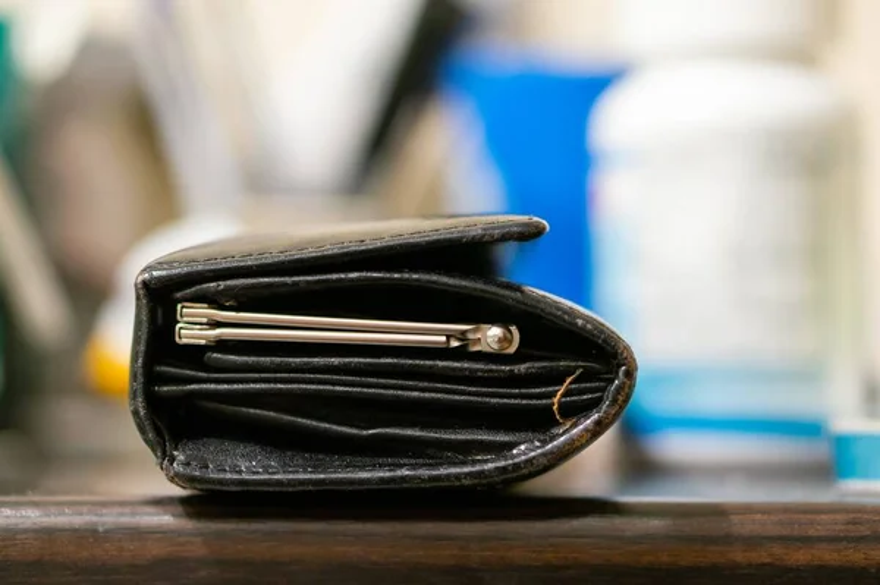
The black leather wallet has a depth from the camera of 30.8 cm.
